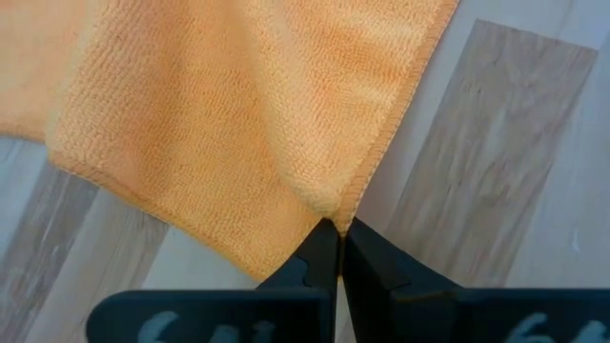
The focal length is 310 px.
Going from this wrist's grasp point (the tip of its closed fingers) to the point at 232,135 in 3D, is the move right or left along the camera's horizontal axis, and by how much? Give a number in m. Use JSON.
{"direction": "left", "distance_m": 0.043}

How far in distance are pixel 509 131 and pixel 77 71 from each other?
17.2cm

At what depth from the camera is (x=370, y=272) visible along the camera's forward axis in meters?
0.068

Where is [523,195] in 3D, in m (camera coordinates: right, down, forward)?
(0.083, 0.008, 0.117)

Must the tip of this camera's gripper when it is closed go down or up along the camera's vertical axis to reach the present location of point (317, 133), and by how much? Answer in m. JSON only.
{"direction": "up", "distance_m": 0.035}

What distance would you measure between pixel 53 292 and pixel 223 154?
105mm

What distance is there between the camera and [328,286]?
0.060m

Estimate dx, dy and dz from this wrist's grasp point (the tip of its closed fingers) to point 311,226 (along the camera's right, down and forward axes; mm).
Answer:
(-9, 1, 9)

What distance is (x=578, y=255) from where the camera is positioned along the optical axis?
0.111 metres

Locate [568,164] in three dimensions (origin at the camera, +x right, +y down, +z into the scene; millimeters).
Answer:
(99, -4, 116)

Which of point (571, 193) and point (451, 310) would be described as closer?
point (451, 310)

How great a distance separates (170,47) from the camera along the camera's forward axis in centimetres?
13.4

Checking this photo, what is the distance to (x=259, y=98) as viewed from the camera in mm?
131

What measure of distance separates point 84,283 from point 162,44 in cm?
11.4

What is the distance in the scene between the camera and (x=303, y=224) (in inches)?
4.72

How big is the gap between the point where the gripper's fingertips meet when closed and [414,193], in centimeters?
3.7

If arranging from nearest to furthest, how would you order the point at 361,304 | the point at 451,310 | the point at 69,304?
the point at 451,310, the point at 361,304, the point at 69,304

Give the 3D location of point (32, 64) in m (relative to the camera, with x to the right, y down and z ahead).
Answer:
(-0.141, -0.057, 0.157)

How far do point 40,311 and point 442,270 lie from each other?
0.181 m

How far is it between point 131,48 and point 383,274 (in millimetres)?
130

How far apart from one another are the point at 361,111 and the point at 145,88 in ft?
0.298

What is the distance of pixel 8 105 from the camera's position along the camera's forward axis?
0.512ft

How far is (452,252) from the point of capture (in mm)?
118

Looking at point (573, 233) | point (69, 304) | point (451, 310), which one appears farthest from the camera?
point (69, 304)

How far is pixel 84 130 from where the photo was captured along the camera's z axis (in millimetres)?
119

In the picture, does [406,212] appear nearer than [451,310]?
No
